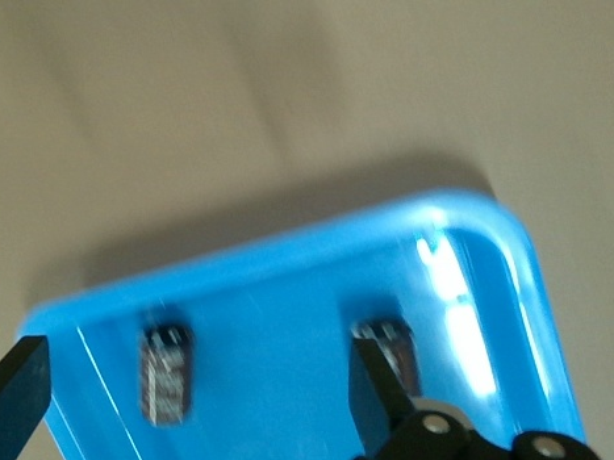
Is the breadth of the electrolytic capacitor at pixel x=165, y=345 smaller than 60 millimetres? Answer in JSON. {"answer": true}
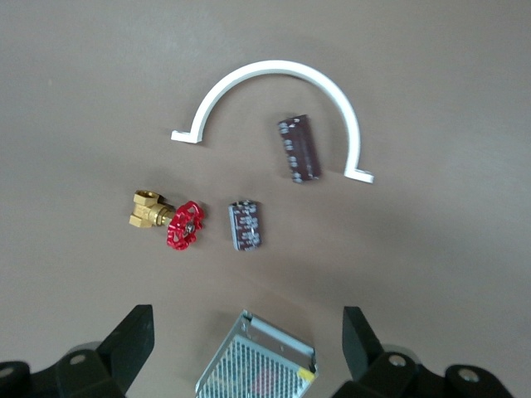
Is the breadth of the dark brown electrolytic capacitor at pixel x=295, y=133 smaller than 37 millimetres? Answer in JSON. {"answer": true}
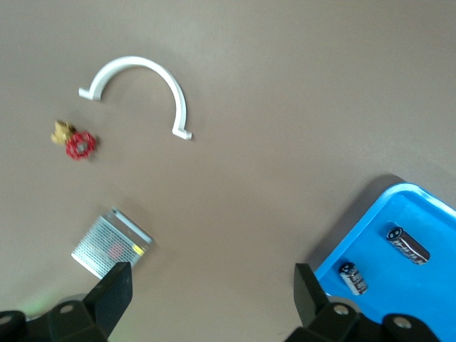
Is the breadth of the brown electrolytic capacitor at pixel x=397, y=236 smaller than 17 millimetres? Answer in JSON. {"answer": false}
